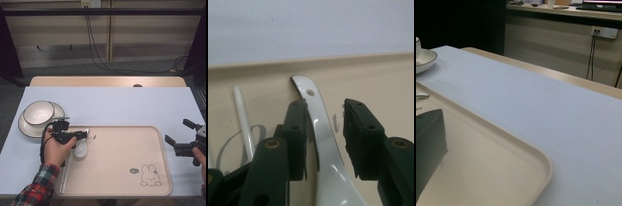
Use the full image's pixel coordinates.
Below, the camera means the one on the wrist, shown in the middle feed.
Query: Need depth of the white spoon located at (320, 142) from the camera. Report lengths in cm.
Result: 9.4 centimeters
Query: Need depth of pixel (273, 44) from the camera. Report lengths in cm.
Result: 14.7 centimeters
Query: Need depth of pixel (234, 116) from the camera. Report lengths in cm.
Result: 10.5 centimeters
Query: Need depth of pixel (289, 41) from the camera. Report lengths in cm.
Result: 15.7 centimeters
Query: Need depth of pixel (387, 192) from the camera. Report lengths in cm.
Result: 6.7 centimeters
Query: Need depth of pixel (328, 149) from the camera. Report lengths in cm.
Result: 9.4 centimeters
